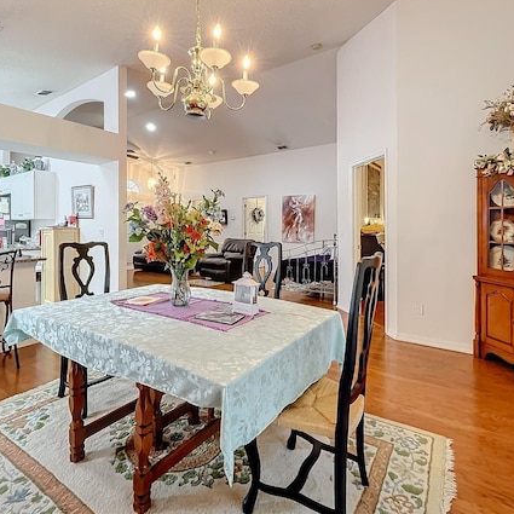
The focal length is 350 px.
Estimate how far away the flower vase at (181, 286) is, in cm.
207.0
